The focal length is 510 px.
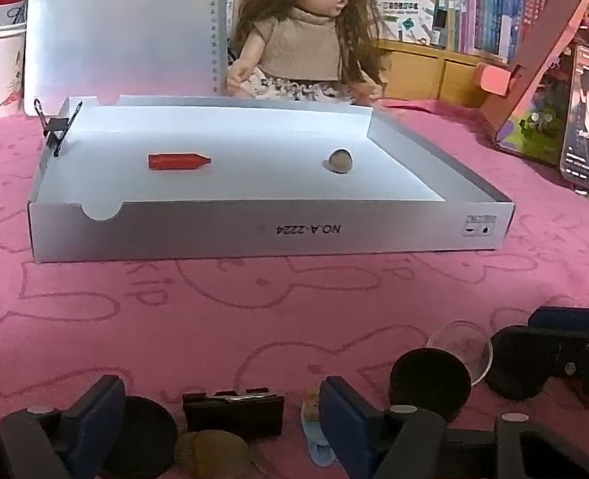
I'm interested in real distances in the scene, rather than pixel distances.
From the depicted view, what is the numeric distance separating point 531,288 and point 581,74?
34.0 cm

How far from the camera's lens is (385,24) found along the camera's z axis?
652mm

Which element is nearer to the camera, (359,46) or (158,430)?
(158,430)

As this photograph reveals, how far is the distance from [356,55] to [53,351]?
1.611ft

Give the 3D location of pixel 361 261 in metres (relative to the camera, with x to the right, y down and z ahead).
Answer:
(0.039, 0.012, 0.291)

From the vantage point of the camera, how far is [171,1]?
0.507m

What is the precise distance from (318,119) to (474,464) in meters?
0.431

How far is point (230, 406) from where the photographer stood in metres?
0.160

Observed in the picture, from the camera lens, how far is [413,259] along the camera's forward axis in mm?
304

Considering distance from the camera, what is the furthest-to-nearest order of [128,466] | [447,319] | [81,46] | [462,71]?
[462,71] → [81,46] → [447,319] → [128,466]

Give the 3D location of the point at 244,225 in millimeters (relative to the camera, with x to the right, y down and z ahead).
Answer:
(-26, -7, 265)

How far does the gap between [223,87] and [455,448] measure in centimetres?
49.7

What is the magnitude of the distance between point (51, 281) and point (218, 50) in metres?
0.384

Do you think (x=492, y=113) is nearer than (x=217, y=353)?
No

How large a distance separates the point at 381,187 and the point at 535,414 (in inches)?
9.11

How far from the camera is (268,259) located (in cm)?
27.8

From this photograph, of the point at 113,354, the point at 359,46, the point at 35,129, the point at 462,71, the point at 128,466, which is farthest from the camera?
the point at 462,71

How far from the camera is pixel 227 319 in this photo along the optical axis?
0.228m

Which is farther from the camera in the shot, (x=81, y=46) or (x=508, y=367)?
(x=81, y=46)

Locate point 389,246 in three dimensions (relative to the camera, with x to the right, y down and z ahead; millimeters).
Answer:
(57, 4, 304)

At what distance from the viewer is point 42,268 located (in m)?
0.235

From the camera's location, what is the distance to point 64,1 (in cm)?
44.9

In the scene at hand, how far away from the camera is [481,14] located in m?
0.724
